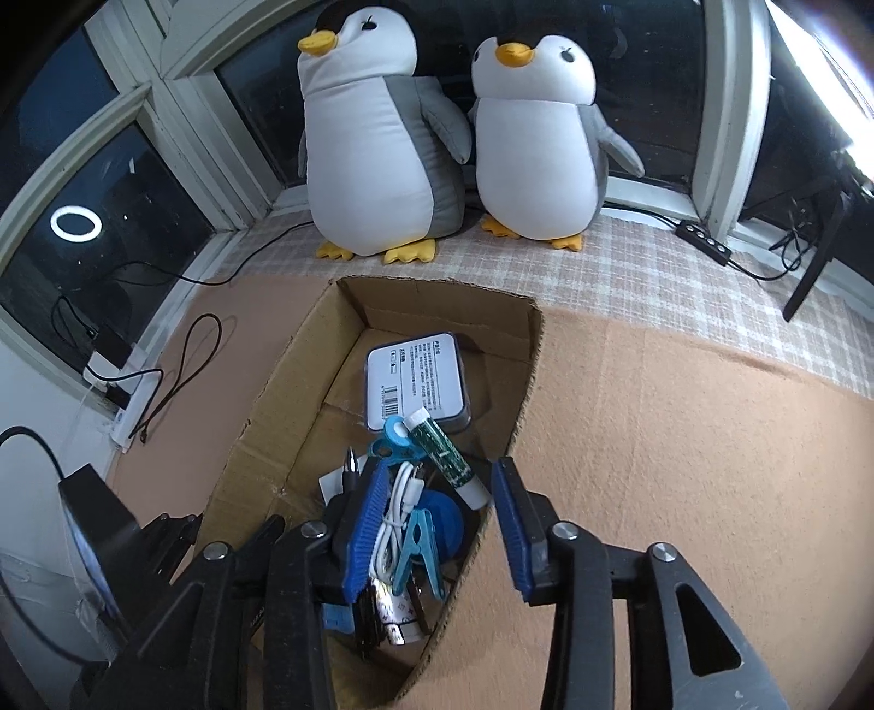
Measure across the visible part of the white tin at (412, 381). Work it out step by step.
Real size ≈ 6.9 cm
Endpoints: (364, 386), (462, 377)
Size in pixels = √((462 - 364)² + (386 - 377)²) = 98 px
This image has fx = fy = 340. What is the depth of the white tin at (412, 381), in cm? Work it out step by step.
Distance = focal length × real size / size in pixels = 340 × 6.9 / 98 = 23.9 cm
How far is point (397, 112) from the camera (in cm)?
22.7
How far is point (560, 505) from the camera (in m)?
0.20
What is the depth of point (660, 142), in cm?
24.4
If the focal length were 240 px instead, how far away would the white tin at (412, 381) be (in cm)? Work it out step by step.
Distance = focal length × real size / size in pixels = 240 × 6.9 / 98 = 16.9 cm
